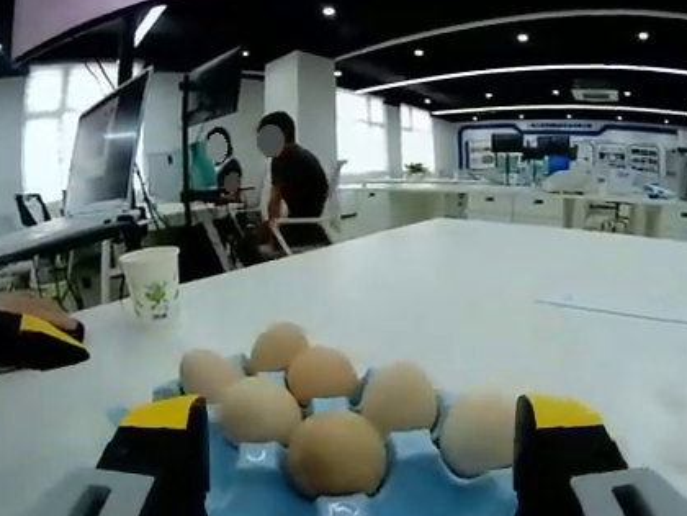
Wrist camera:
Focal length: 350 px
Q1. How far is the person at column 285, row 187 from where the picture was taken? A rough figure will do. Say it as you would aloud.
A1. One hundred ninety-nine centimetres

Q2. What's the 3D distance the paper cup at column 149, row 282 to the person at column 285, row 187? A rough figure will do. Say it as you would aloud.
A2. One hundred seventy-three centimetres

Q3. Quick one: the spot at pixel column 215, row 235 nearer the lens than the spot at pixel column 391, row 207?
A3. Yes

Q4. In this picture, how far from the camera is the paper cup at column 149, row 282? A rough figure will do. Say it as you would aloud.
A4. Thirty-two centimetres

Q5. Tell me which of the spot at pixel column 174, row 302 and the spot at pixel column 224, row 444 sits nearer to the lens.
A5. The spot at pixel column 224, row 444

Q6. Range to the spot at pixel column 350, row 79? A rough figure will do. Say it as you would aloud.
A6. Five hundred five centimetres

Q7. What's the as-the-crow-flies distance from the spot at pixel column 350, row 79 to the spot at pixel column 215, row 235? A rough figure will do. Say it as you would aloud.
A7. Four hundred fifteen centimetres

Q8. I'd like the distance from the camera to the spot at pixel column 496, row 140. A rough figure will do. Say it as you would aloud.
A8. Five hundred eight centimetres

